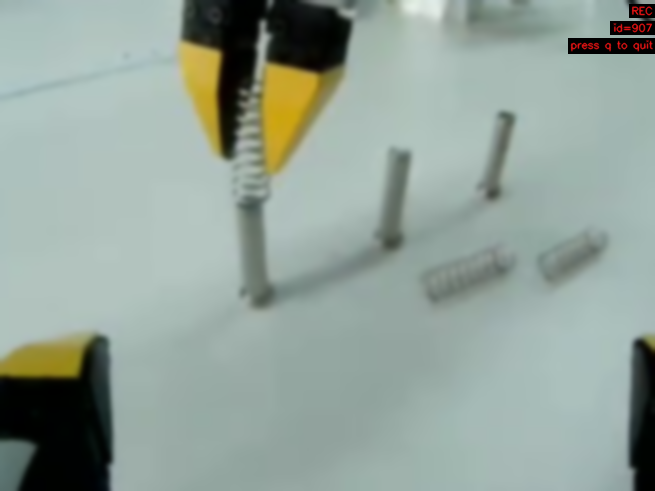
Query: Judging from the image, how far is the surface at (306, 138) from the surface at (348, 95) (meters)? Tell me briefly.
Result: It comes to 0.093m.
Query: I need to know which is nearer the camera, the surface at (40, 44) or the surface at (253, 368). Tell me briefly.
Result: the surface at (253, 368)
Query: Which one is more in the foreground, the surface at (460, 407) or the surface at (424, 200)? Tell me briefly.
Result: The surface at (460, 407), it seems.
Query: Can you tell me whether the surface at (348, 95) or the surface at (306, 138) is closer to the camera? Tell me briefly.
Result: Looks like the surface at (306, 138).
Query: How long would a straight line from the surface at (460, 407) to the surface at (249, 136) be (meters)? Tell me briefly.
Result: It comes to 0.138m.
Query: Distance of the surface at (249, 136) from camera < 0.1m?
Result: no
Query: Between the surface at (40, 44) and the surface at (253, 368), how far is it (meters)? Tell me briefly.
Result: I get 0.554m.
